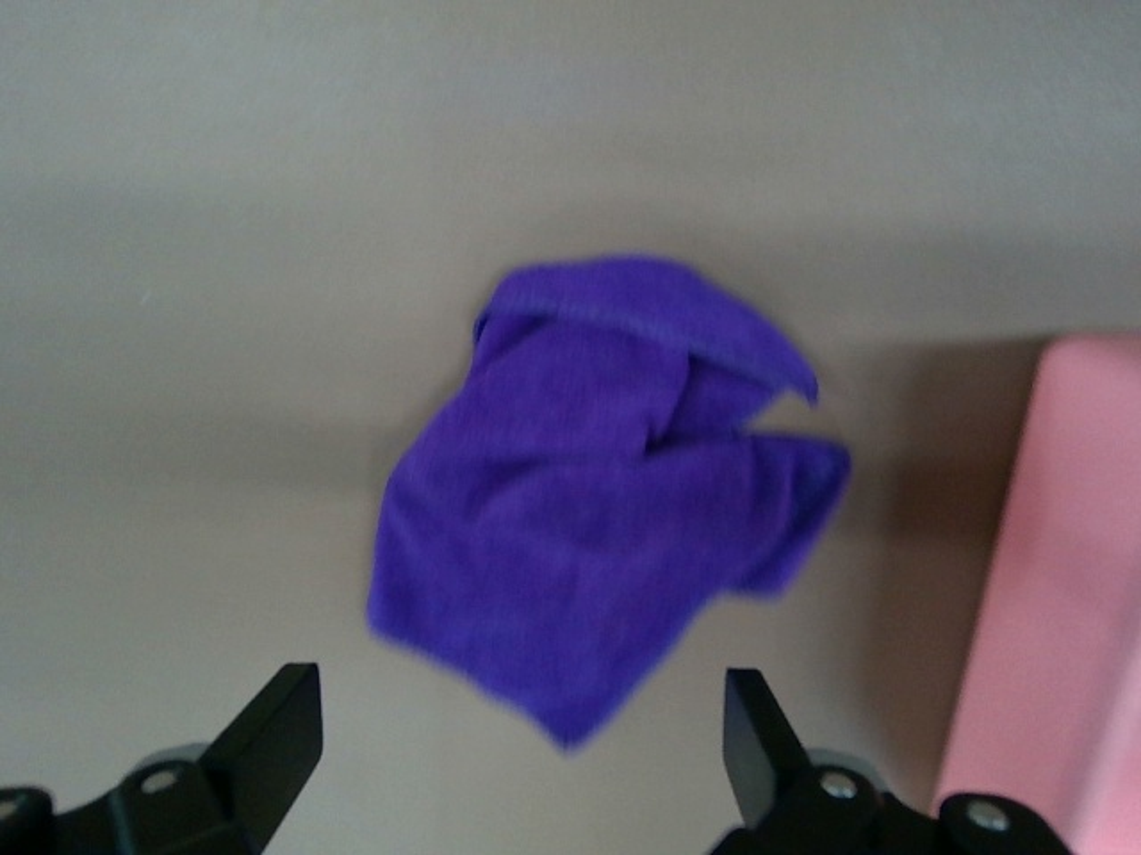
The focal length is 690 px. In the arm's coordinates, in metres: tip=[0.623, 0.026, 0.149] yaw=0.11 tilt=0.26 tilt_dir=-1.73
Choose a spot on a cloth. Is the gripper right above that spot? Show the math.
Cloth: at (589, 494)
Where the gripper would land: (565, 473)
Error right in the image ≈ 0.009 m
Error up in the image ≈ -0.010 m
Image right, in the arm's axes = (cos(yaw), sin(yaw)) = (cos(0.11), sin(0.11)) = (0.994, 0.110)
Image up, in the arm's axes = (-sin(yaw), cos(yaw)) = (-0.110, 0.994)
Move = error right * image right + error up * image up = 0.009 * (0.994, 0.110) + (-0.010) * (-0.110, 0.994) = (0.010, -0.009) m
Target = tip + move = (0.623, 0.026) + (0.010, -0.009) = (0.633, 0.017) m
Length of the move = sqrt(0.010^2 + (-0.009)^2) = 0.013 m
Lined up (within 0.02 m)? 0.013 < 0.02, so yes
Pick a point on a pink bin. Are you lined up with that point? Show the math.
Pink bin: at (1047, 716)
Where the gripper would land: (565, 473)
Error right in the image ≈ 0.189 m
Error up in the image ≈ -0.086 m
Image right, in the arm's axes = (cos(yaw), sin(yaw)) = (cos(0.11), sin(0.11)) = (0.994, 0.110)
Image up, in the arm's axes = (-sin(yaw), cos(yaw)) = (-0.110, 0.994)
Move = error right * image right + error up * image up = 0.189 * (0.994, 0.110) + (-0.086) * (-0.110, 0.994) = (0.197, -0.065) m
Target = tip + move = (0.623, 0.026) + (0.197, -0.065) = (0.820, -0.039) m
Length of the move = sqrt(0.197^2 + (-0.065)^2) = 0.207 m
Lined up (within 0.02 m)? 0.207 >= 0.02, so no
